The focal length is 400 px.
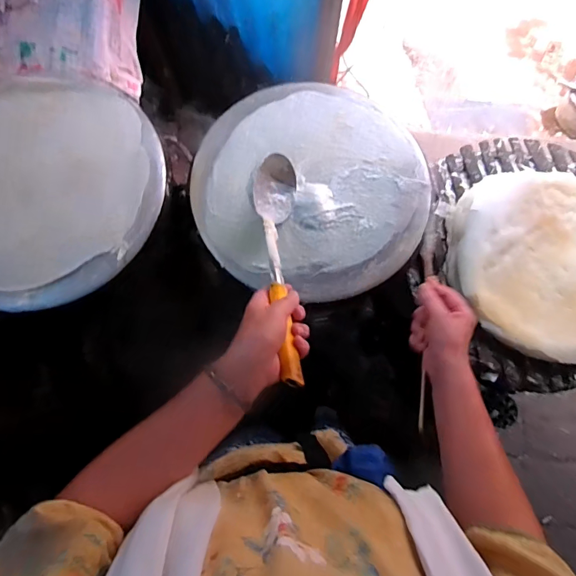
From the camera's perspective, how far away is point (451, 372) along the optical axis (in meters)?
0.475

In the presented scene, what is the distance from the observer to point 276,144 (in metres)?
0.651

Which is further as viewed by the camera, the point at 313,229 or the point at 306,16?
the point at 306,16

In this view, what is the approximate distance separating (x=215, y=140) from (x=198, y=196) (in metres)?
0.099

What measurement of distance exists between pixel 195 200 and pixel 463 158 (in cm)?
56.4

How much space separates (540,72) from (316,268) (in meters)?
2.207

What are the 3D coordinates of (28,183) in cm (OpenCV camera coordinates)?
(-38.0, -15.4, 58.7)

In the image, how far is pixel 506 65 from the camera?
2.077 meters

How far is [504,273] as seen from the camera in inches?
28.15

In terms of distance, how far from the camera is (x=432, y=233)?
2.522 ft

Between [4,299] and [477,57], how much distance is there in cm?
238.4

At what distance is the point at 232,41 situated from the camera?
1254 mm

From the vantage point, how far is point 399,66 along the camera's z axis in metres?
1.924

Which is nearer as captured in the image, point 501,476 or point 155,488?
point 155,488

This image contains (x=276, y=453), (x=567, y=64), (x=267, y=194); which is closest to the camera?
(x=276, y=453)

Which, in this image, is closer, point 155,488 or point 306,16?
point 155,488

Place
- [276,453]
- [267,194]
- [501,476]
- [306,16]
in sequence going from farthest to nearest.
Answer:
[306,16] > [267,194] > [276,453] > [501,476]

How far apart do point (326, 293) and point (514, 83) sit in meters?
2.067

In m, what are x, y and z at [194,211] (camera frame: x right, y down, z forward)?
(-0.148, -0.122, 0.637)

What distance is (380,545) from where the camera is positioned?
0.958 ft

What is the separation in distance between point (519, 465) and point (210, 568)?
1.512 m

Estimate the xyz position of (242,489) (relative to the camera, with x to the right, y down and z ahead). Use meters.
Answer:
(-0.044, 0.193, 0.384)

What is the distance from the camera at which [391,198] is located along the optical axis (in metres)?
0.634
